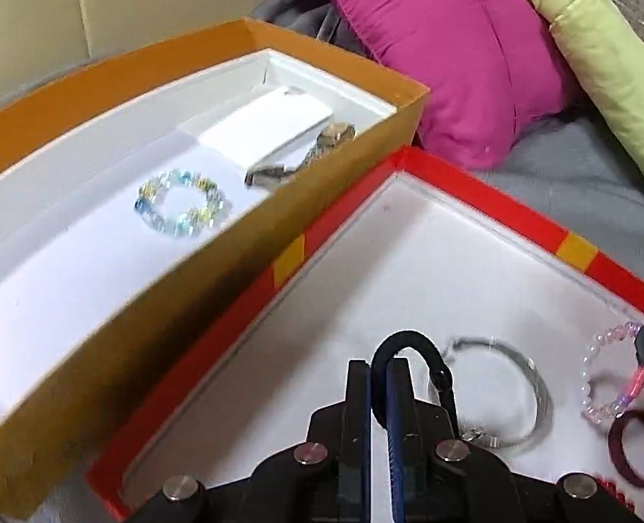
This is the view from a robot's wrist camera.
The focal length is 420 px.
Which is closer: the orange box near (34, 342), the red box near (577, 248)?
orange box
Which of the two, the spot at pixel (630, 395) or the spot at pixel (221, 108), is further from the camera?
spot at pixel (221, 108)
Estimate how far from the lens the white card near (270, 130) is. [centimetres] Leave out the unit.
29.8
